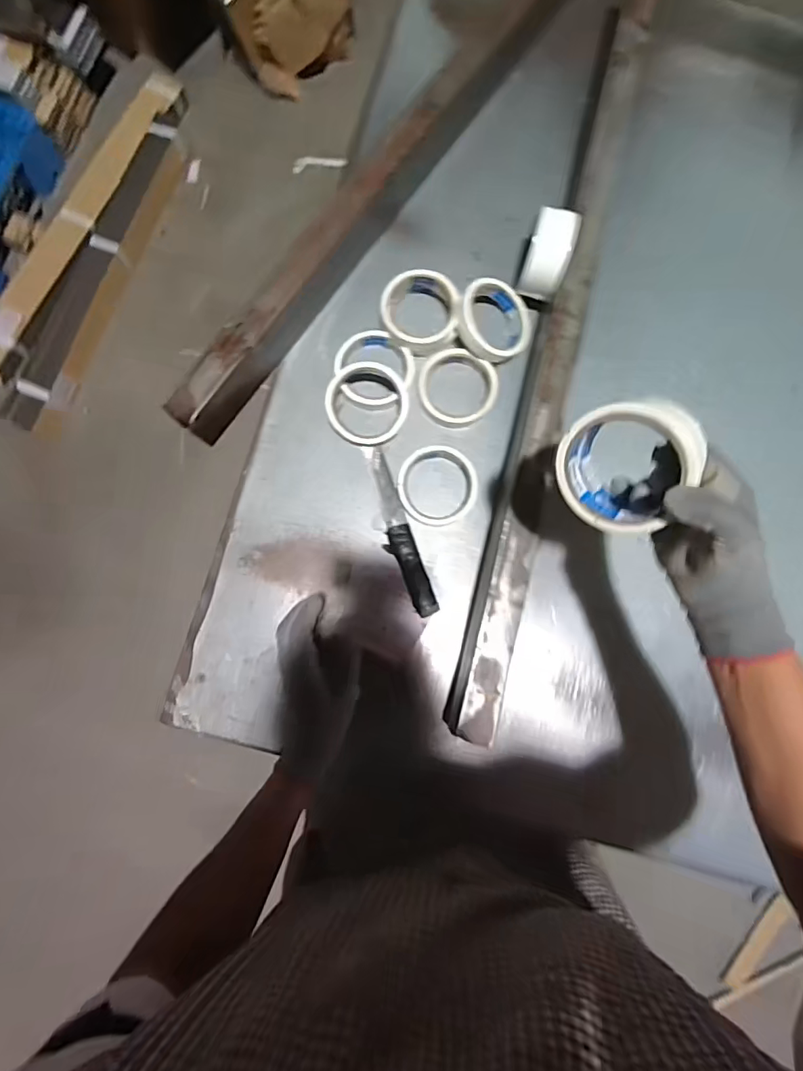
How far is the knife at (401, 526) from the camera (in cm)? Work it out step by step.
Opposite edges: (370, 456), (428, 619)
Real size parallel to the image plane ≈ 19.8 cm
Apparent size = √((428 − 370)² + (619 − 456)²) = 173 px
Focal length ≈ 520 px
Depth = focal length × real size / apparent size = 520 × 19.8 / 173 = 59.5 cm
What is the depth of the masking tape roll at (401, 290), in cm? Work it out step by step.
Opposite edges: (419, 269), (419, 355)
Real size parallel to the image plane ≈ 10.2 cm
Apparent size = 355 − 269 = 86 px
Depth = focal length × real size / apparent size = 520 × 10.2 / 86 = 61.7 cm
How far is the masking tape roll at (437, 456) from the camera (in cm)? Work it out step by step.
Opposite edges: (396, 484), (478, 484)
Real size parallel to the image plane ≈ 9.5 cm
Apparent size = 478 − 396 = 82 px
Depth = focal length × real size / apparent size = 520 × 9.5 / 82 = 60.2 cm
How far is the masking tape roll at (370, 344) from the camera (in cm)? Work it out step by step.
Opposite edges: (333, 369), (415, 369)
Real size parallel to the image plane ≈ 9.7 cm
Apparent size = 415 − 333 = 82 px
Depth = focal length × real size / apparent size = 520 × 9.7 / 82 = 61.5 cm
